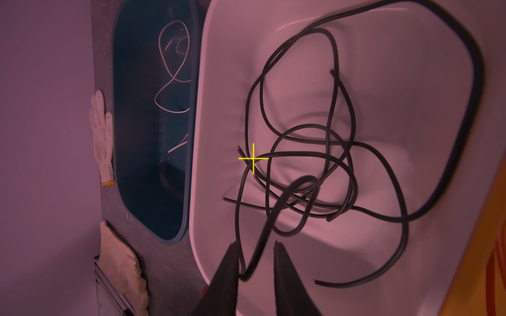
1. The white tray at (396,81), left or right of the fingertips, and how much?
Right by 9.8 centimetres
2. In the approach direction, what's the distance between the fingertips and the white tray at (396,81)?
6.6 centimetres
